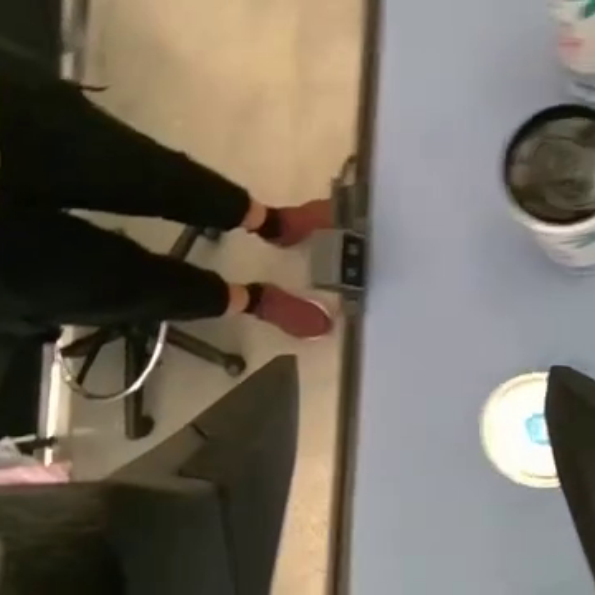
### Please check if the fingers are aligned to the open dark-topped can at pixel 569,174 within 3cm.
No.

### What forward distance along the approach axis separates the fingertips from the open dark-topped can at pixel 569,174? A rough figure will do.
Approx. 14cm.

